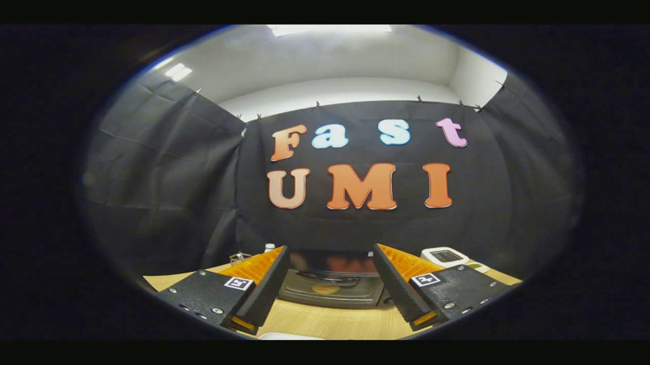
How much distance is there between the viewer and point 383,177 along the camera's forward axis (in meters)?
0.652

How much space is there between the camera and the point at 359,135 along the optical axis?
728 millimetres

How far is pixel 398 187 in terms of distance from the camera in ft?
2.031

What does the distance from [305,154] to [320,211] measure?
37.5 cm

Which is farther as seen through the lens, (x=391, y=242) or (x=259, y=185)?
(x=259, y=185)

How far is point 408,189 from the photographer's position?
1.964 feet

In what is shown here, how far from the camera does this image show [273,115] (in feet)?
2.596

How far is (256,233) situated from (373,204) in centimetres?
82.7

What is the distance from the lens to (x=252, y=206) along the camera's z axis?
2.406ft

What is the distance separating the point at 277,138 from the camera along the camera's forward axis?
30.69 inches

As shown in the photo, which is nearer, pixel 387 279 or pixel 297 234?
pixel 387 279

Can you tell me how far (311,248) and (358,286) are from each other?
0.388m

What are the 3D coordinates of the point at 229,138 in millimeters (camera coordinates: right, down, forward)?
(-656, -320, 618)

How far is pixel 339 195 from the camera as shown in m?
0.699

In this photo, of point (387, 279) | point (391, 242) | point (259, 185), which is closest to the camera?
point (387, 279)

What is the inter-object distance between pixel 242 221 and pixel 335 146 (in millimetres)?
845

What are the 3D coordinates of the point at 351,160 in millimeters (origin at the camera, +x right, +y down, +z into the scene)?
(162, -136, 716)
